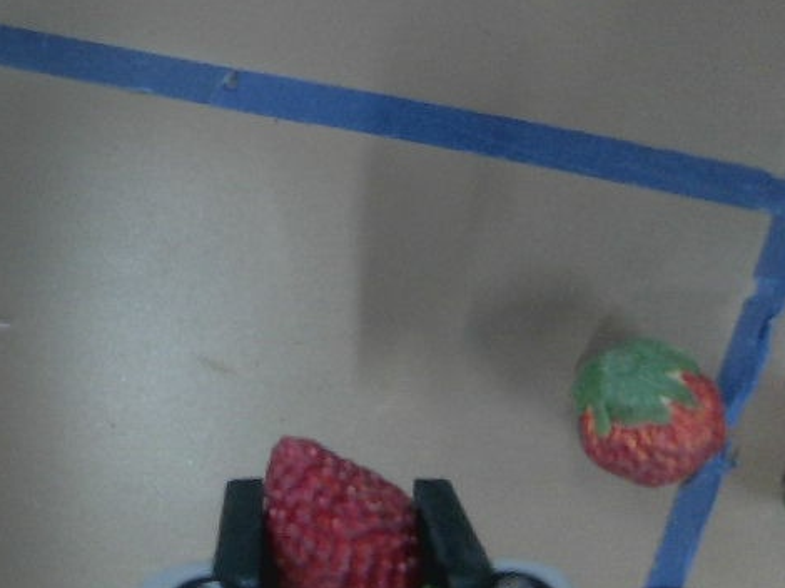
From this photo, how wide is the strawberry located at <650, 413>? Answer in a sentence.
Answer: The strawberry located at <650, 413> is roughly 3.0 cm across.
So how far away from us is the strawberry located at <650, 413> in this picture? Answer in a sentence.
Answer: The strawberry located at <650, 413> appears at a camera distance of 16.5 cm.
